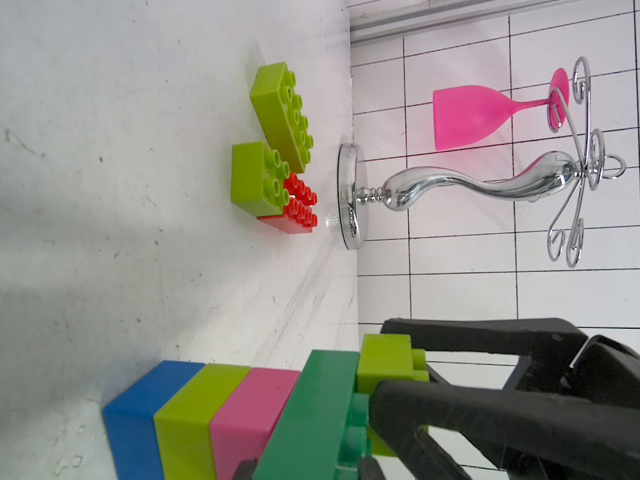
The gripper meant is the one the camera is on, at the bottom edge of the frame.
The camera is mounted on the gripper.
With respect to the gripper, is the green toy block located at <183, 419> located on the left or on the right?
Left!
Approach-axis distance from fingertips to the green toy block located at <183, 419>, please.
I'd say 15 millimetres.
